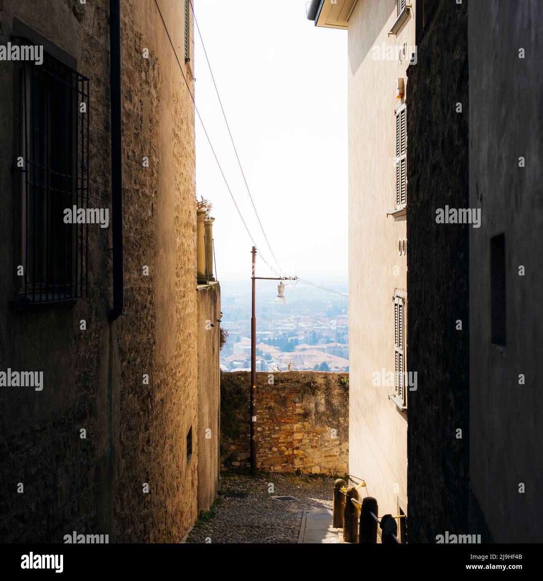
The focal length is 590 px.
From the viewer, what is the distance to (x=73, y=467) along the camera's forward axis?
4629 mm

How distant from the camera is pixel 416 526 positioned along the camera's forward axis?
18.7ft

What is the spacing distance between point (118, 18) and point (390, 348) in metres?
6.03

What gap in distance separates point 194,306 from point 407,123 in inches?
234

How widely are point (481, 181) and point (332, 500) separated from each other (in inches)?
527

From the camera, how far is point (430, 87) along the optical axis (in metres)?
5.30

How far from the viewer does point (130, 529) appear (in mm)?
6309

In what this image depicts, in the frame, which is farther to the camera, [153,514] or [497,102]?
[153,514]

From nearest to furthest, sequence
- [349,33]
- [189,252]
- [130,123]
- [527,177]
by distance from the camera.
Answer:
[527,177]
[130,123]
[189,252]
[349,33]

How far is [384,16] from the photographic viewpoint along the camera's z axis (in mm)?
9641

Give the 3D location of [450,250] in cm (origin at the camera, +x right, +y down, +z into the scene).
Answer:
(142, -32, 471)

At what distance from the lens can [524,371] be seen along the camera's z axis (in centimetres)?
282

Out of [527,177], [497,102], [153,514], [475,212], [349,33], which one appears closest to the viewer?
[527,177]

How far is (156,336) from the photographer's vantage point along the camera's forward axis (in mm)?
7504

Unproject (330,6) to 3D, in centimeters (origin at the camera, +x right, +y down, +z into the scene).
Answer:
(126, -604, 1265)

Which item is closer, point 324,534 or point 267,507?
point 324,534

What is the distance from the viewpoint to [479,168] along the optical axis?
150 inches

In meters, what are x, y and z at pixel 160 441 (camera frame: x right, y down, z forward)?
(-1.46, 1.97, 7.77)

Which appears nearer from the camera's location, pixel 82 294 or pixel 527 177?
pixel 527 177

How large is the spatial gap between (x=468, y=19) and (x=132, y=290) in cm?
405

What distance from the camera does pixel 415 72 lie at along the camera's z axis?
19.5 ft

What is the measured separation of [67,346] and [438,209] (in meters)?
3.22

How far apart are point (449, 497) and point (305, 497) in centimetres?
1166
